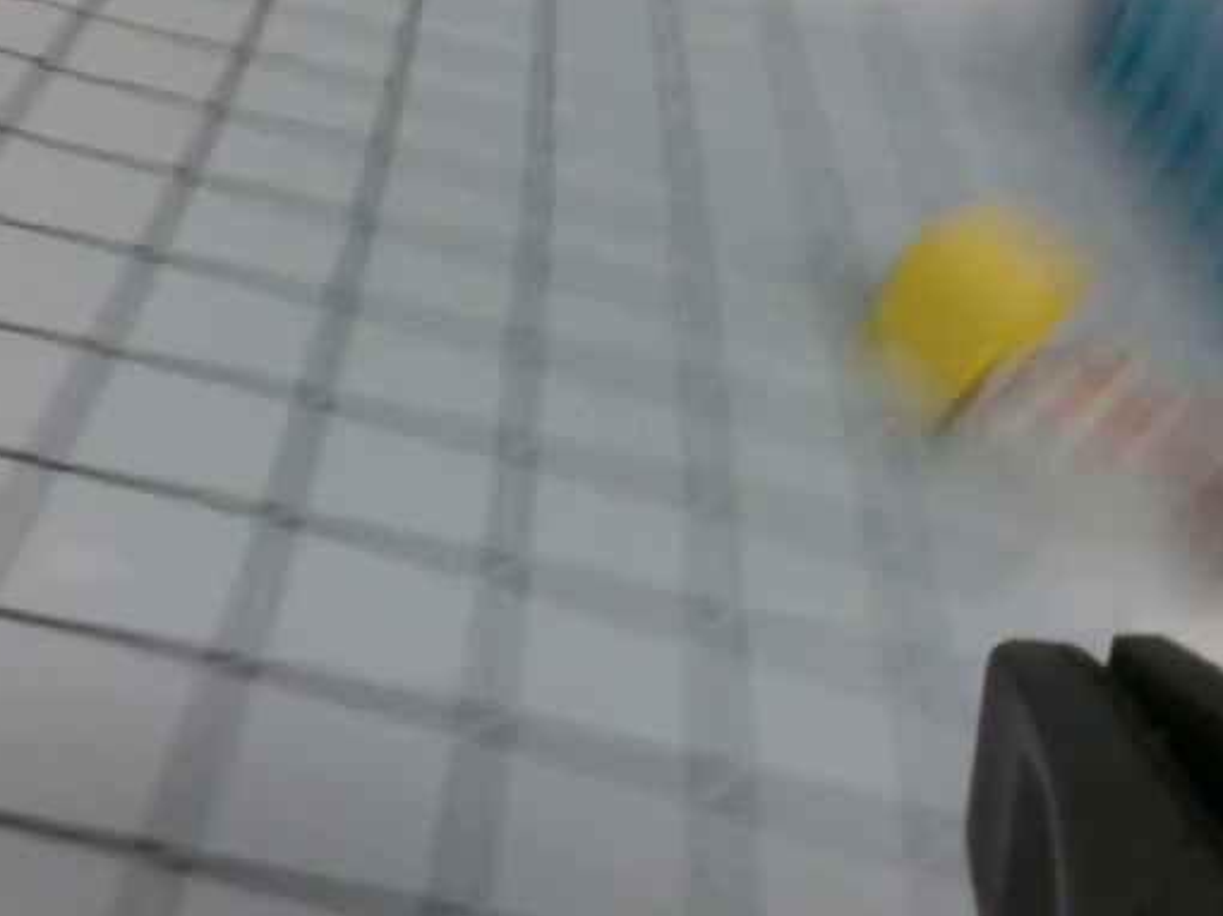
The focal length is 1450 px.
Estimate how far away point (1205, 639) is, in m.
0.347
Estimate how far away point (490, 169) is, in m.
0.434
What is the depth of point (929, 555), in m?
0.345
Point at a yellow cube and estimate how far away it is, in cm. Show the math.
Position in the image: (967, 300)
Opposite edges: (909, 247), (1022, 361)
Apparent size = √((1022 − 909)² + (361 − 247)²) = 161 px
Physical size ≈ 4.5 cm
Distance from the camera = focal length × physical size / apparent size = 1450 × 4.5 / 161 = 40.5 cm
